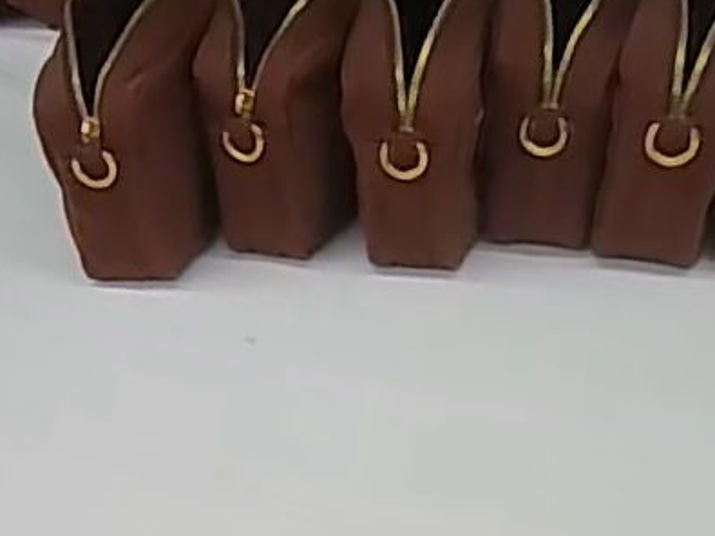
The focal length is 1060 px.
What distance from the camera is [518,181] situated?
1.851ft

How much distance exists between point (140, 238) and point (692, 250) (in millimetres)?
295

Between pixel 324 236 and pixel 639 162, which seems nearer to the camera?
pixel 639 162

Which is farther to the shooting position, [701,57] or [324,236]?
[324,236]

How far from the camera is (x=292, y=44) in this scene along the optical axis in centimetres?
56.1

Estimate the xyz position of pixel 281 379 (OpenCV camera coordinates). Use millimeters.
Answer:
(-40, 59, 556)

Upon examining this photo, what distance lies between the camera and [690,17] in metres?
0.530

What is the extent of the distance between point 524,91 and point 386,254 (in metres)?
0.110

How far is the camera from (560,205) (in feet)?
1.864

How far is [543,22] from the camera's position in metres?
0.562

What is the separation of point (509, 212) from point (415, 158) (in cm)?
6.8

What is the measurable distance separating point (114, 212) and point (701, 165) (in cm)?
30.2

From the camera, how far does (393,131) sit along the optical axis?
54.1 cm

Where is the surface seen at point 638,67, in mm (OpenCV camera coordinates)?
(134, -95, 529)

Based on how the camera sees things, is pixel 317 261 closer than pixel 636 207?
No

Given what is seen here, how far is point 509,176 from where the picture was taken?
1.852 ft

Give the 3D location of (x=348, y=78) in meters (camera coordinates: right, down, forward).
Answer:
(-0.005, -0.094, 0.542)

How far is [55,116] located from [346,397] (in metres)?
0.213

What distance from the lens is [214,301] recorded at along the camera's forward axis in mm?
580

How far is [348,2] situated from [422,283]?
6.14 inches

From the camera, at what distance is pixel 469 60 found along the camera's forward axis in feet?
1.776
